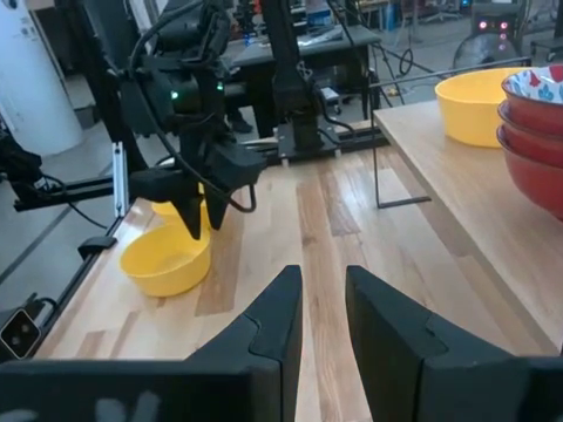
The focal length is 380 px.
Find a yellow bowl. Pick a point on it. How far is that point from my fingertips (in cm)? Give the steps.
Where the fingertips would meet: pixel (323, 278), depth ~ 10.9 cm
Yellow bowl: pixel (165, 259), depth ~ 53.9 cm
Ahead = object depth - fingertip depth = 53.9 - 10.9 = 43.0 cm
Right of the fingertips ~ -18.2 cm
Down from the fingertips ~ 4.6 cm
Distance = sqrt(ahead**2 + right**2 + down**2) = sqrt(43.0**2 + (-18.2)**2 + 4.6**2) = 46.9 cm
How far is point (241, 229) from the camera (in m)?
0.589
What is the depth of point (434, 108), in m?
0.471
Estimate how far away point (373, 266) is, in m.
0.464
